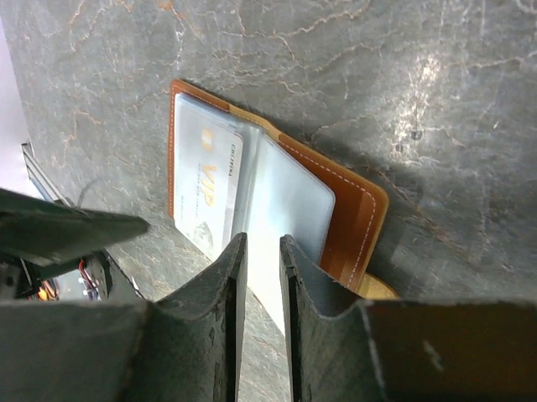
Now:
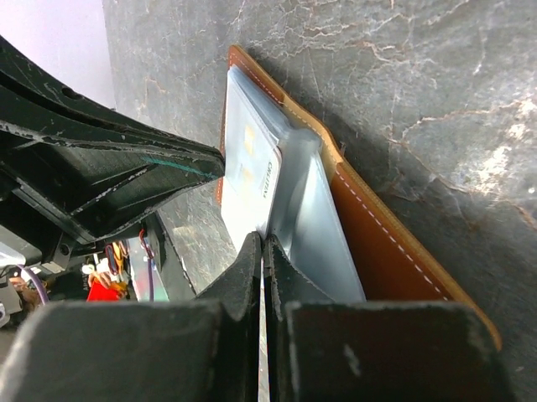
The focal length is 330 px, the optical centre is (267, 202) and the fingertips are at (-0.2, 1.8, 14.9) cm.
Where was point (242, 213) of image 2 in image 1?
[206, 205]
